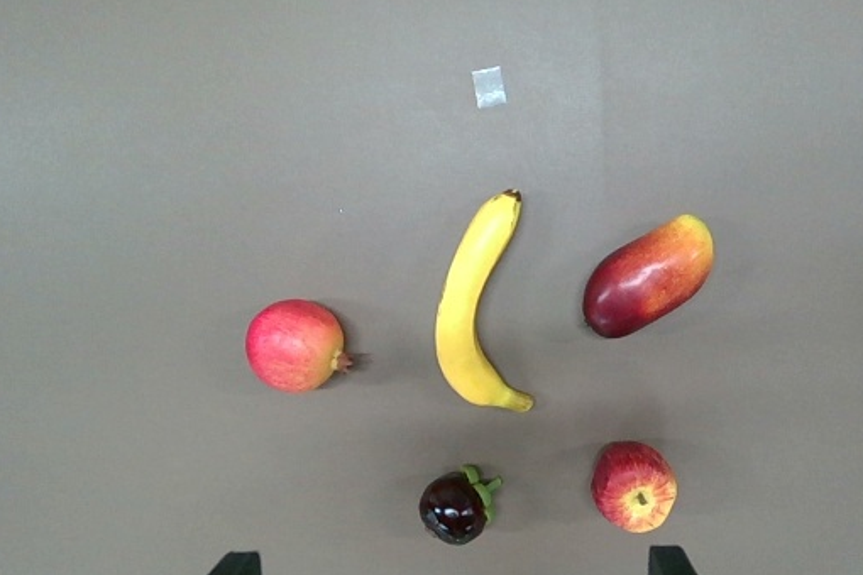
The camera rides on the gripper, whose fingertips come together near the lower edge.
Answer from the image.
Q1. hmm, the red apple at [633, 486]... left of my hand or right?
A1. right

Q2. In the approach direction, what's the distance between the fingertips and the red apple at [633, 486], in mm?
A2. about 362 millimeters

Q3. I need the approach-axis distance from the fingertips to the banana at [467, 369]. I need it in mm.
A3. about 386 millimeters

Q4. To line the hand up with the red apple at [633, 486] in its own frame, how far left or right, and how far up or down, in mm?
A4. right 118 millimeters, then down 108 millimeters

